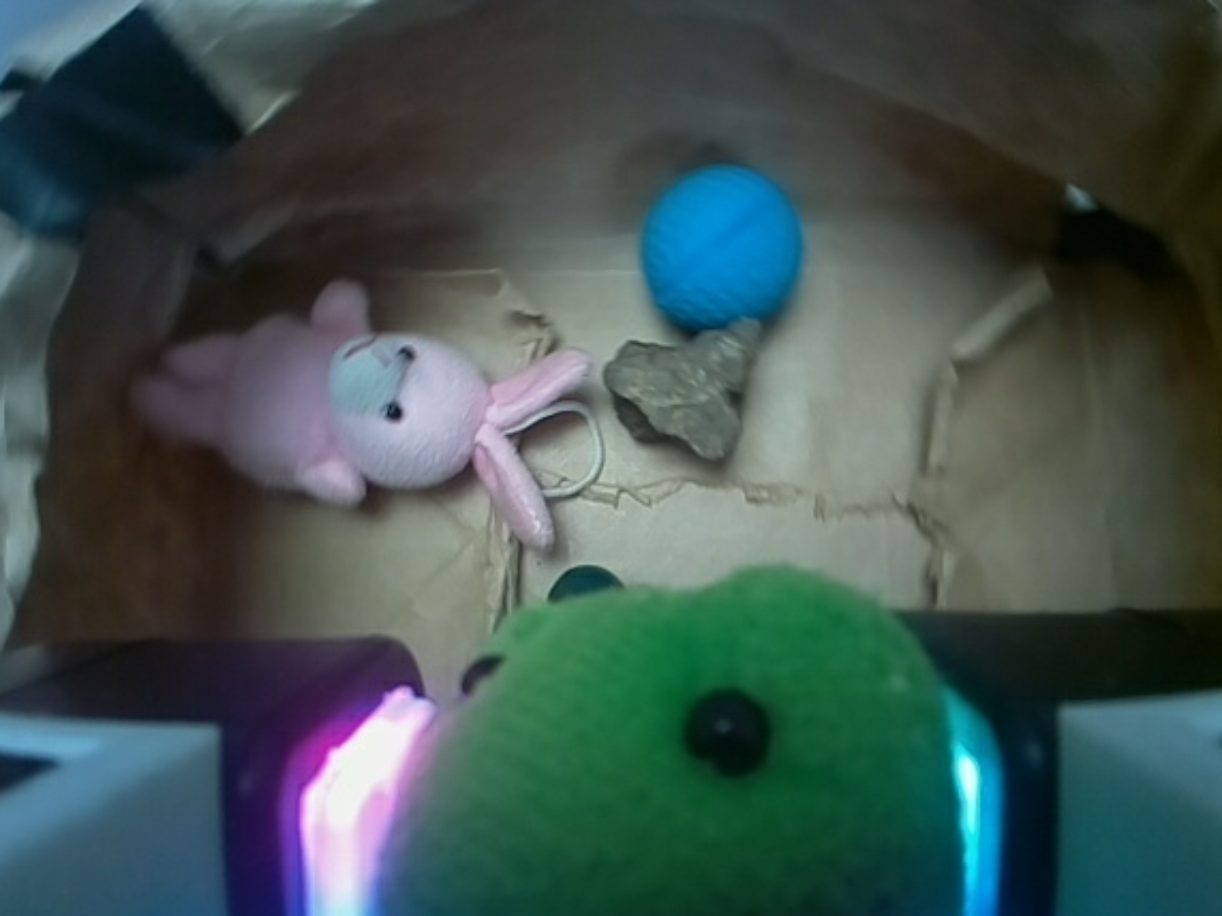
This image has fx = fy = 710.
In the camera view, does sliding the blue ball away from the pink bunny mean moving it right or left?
right
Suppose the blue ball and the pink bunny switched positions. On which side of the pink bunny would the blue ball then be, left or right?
left
